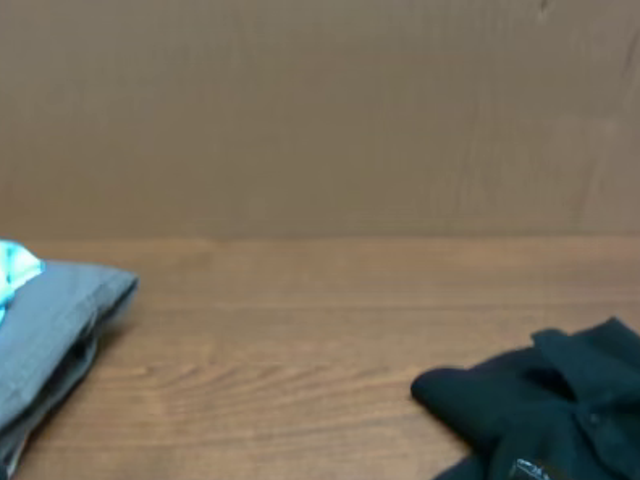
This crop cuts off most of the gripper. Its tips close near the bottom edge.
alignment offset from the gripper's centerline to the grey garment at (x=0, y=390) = left by 14.5 cm; down by 10.6 cm
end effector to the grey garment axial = 16.8 cm
